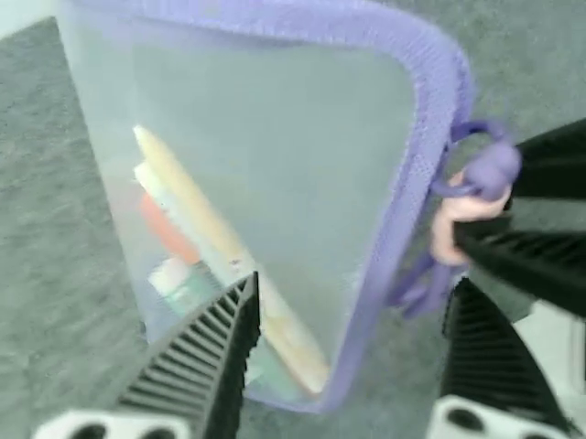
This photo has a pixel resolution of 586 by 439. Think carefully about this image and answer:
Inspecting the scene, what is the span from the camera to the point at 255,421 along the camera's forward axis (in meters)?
0.245

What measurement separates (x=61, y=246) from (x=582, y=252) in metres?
0.306

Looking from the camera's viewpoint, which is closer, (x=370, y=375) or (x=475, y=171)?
(x=475, y=171)

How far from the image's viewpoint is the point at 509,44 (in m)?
0.418

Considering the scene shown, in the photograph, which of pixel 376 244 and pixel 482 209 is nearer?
pixel 482 209

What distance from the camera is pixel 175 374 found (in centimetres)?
8.4

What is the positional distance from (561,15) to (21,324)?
0.579 metres

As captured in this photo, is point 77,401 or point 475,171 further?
point 77,401

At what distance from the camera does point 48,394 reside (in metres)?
0.248

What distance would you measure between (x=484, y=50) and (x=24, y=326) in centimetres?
45.8

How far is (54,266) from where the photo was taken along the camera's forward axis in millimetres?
289

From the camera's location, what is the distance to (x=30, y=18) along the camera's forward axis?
41.4cm

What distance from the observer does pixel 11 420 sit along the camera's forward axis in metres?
0.240

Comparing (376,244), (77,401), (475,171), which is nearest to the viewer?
(475,171)

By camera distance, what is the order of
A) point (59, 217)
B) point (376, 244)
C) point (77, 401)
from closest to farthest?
point (376, 244) → point (77, 401) → point (59, 217)

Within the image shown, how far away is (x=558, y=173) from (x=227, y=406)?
0.357 feet

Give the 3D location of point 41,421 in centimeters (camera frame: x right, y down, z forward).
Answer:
(-14.5, 11.7, 24.0)

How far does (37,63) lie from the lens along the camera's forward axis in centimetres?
39.0

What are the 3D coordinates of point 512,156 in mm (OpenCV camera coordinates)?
(56, -16, 105)

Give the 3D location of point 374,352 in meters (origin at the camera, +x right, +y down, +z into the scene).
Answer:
(0.054, 0.086, 0.267)

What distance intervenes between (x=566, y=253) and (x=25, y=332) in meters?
0.296

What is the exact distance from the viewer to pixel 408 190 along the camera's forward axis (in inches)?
4.89

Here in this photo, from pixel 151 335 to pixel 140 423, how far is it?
0.681 ft
